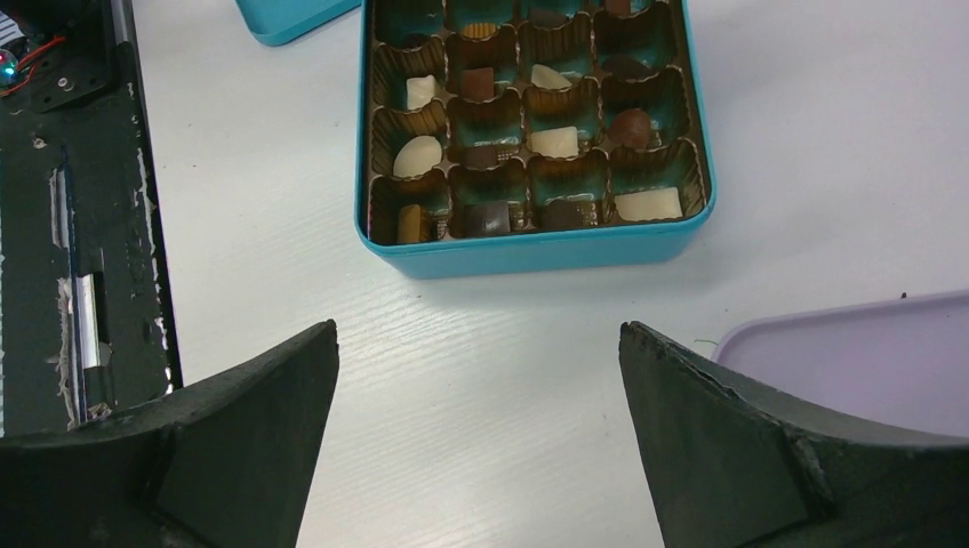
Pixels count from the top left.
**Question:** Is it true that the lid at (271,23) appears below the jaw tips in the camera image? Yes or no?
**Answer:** no

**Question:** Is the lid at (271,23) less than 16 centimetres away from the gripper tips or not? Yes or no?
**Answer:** no

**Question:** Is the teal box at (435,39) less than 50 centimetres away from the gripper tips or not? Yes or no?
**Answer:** yes

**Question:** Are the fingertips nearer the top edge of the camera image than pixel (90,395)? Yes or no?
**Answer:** yes

